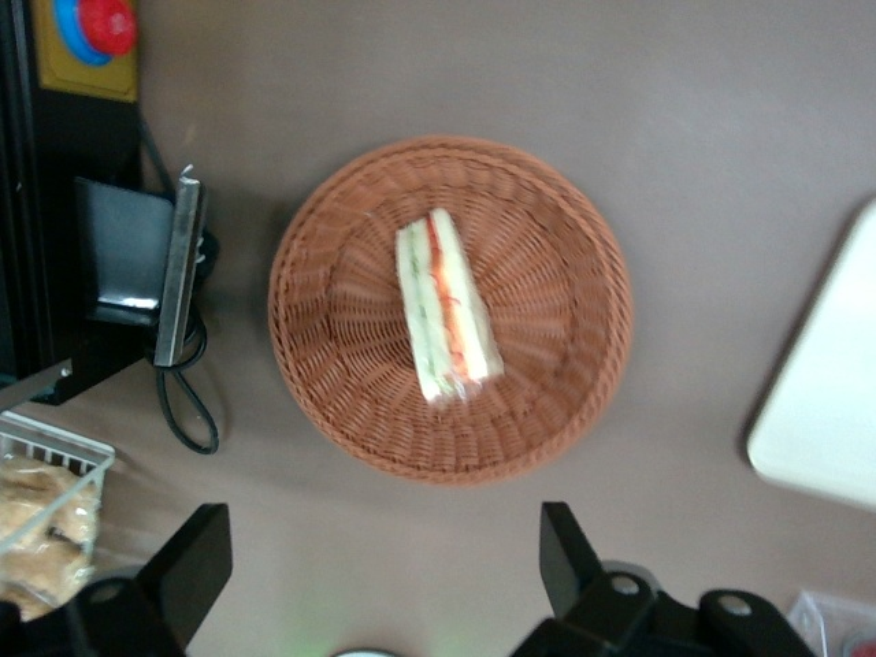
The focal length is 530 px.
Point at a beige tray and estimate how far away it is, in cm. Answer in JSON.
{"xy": [821, 412], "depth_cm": 47.6}
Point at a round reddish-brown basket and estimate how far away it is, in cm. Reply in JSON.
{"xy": [316, 371], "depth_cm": 48.0}
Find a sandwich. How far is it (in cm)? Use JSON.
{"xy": [445, 308], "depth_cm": 39.1}
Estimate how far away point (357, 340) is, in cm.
49.0
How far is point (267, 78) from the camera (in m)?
0.435
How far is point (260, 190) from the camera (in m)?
0.464
